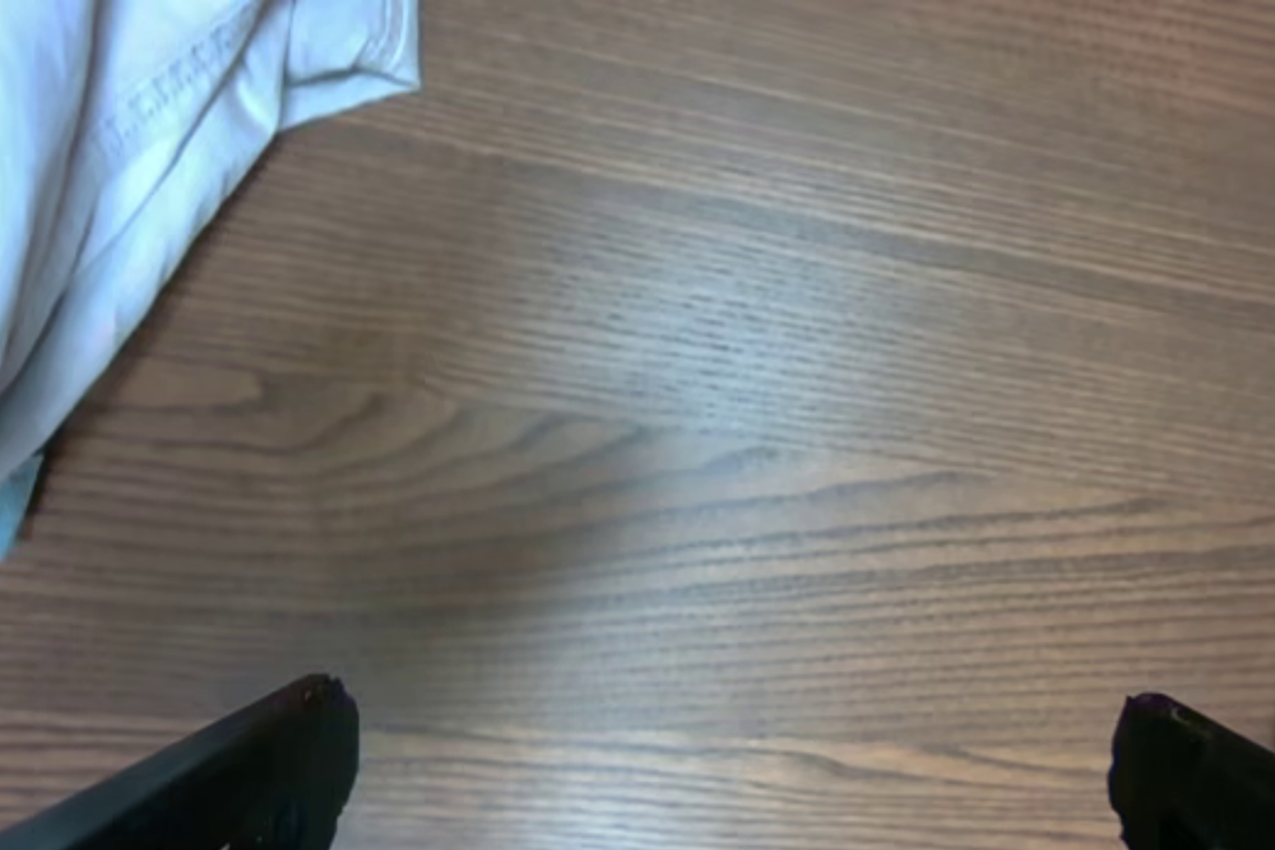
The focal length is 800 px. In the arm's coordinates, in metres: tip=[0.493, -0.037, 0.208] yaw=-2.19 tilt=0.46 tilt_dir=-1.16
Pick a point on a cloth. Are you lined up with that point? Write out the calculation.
Cloth: at (128, 96)
Going straight down, the gripper lands at: (600, 493)
Error right in the image ≈ -0.126 m
Error up in the image ≈ 0.114 m
Image right, in the arm's axes = (cos(yaw), sin(yaw)) = (cos(-2.19), sin(-2.19)) = (-0.580, -0.814)
Image up, in the arm's axes = (-sin(yaw), cos(yaw)) = (0.814, -0.580)
Move = error right * image right + error up * image up = -0.126 * (-0.580, -0.814) + 0.114 * (0.814, -0.580) = (0.166, 0.036) m
New position = tip + move = (0.493, -0.037) + (0.166, 0.036) = (0.659, -0.001) m
Distance to move = sqrt(0.166^2 + 0.036^2) = 0.170 m
Lined up (within 0.02 m)? 0.170 >= 0.02, so no
